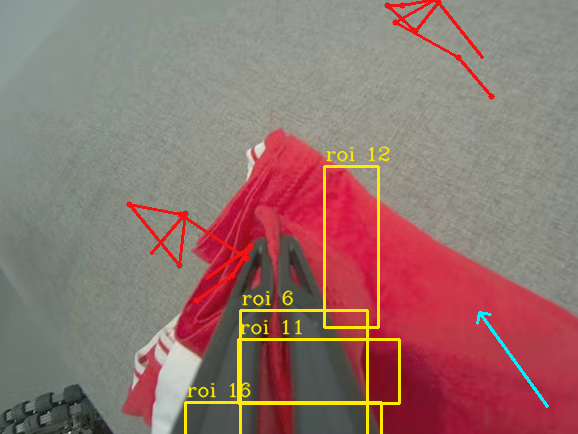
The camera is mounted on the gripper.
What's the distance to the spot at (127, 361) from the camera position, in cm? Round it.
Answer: 20 cm.
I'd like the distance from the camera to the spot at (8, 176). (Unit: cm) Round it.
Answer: 29 cm.
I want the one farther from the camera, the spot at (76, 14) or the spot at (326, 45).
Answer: The spot at (76, 14).
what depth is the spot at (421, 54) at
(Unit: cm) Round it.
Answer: 20 cm.
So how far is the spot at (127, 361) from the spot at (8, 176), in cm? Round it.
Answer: 24 cm.
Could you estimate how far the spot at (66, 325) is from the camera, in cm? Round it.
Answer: 23 cm.
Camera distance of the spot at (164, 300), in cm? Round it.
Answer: 20 cm.
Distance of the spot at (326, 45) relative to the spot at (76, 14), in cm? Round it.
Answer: 34 cm.
